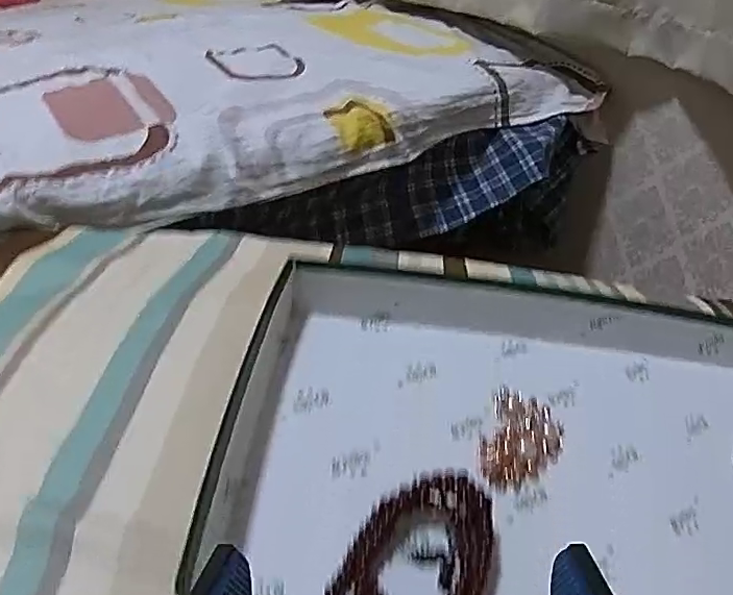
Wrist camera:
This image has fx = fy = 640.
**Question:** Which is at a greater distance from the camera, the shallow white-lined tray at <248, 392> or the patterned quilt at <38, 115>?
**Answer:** the patterned quilt

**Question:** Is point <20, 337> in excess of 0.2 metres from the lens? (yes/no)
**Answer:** yes

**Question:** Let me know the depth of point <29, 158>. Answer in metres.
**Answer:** about 0.518 metres

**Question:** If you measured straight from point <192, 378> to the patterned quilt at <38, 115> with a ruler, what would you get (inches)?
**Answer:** about 16.8 inches

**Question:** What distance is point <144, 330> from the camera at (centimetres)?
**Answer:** about 33.3 centimetres

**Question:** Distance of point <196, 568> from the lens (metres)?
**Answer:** about 0.183 metres

